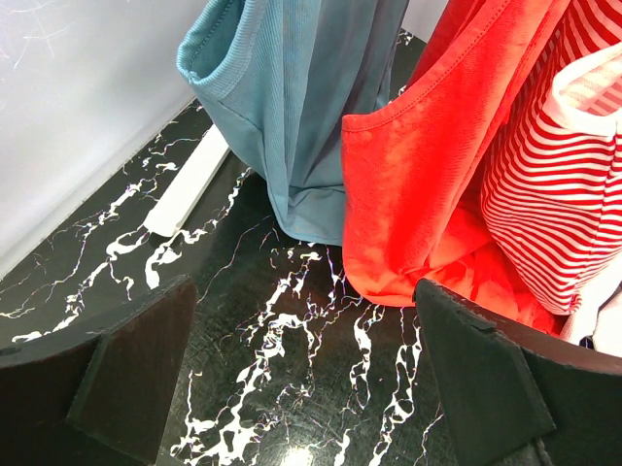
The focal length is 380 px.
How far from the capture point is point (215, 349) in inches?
13.97

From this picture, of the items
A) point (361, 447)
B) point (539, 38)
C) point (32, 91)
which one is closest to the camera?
point (539, 38)

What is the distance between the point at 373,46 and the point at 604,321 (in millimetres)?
421

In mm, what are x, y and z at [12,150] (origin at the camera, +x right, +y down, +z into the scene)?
(-233, -67, 291)

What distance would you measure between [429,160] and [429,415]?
26.2cm

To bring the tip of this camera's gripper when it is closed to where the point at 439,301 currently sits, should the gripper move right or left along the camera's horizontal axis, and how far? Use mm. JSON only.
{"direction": "right", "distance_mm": 44}

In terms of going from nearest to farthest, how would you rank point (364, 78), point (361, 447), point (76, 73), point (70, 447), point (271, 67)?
point (70, 447) → point (271, 67) → point (76, 73) → point (361, 447) → point (364, 78)

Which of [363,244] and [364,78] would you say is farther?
[364,78]

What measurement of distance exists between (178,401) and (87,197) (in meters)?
0.224

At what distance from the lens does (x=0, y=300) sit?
32.7 centimetres

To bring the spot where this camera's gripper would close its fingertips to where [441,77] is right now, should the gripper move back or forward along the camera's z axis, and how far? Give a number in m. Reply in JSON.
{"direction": "forward", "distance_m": 0.072}

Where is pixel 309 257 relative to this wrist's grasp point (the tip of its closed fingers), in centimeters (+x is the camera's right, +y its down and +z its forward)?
(-0.1, 0.4, 27.0)

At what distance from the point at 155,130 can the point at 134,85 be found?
0.069 m

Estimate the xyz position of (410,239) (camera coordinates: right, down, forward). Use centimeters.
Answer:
(8.4, 0.2, 32.4)

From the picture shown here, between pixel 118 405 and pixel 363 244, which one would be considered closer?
pixel 118 405

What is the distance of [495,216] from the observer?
346mm

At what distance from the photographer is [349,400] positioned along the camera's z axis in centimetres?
36.5

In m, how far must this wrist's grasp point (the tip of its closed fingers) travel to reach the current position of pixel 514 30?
0.166

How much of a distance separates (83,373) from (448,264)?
1.240 ft

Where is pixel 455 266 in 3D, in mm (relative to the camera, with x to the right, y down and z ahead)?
(155, 32, 409)

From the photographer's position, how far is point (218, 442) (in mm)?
323

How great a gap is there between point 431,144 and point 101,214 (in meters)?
0.322

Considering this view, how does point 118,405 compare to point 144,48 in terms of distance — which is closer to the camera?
point 118,405

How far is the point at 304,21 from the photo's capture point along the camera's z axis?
0.746 feet

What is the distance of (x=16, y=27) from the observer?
0.810ft

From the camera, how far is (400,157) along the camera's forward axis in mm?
270

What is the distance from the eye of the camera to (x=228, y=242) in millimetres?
403
